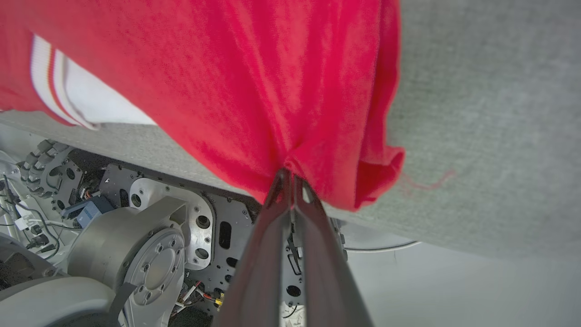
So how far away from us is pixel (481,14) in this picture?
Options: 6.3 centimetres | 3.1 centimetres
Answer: 6.3 centimetres
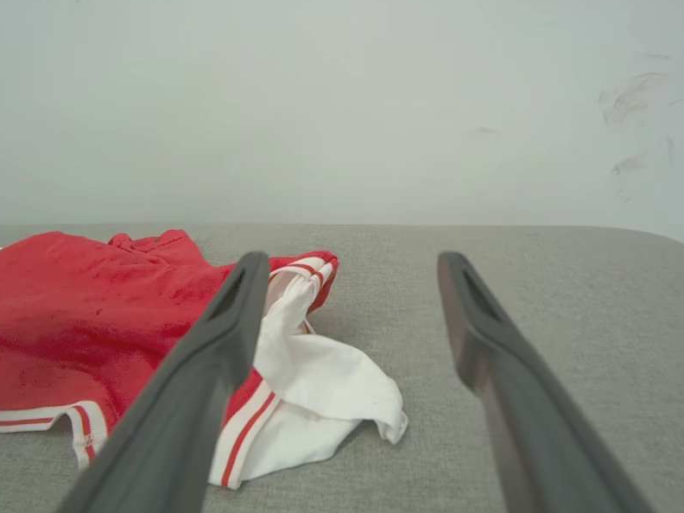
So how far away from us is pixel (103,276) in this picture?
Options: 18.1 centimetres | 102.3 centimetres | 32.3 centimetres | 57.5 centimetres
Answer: 32.3 centimetres
